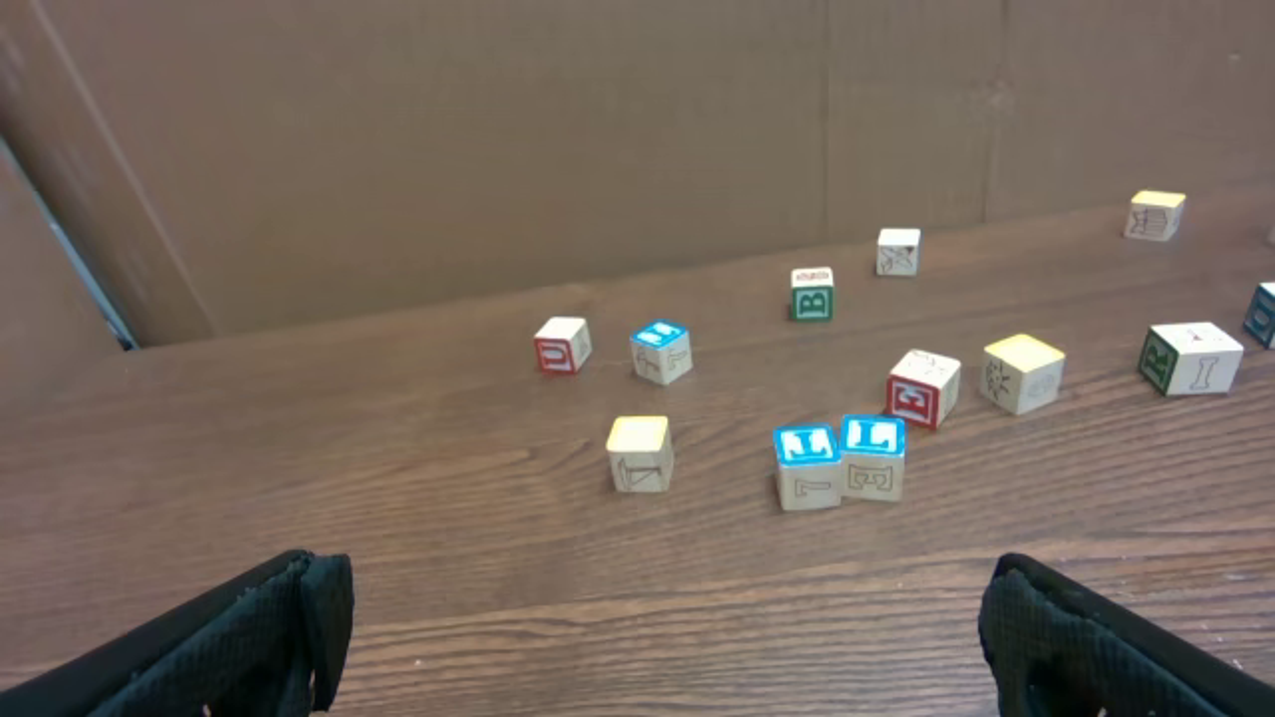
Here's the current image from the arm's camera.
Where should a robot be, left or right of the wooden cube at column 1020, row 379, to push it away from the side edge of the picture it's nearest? right
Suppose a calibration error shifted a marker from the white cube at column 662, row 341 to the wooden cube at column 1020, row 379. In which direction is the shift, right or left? right
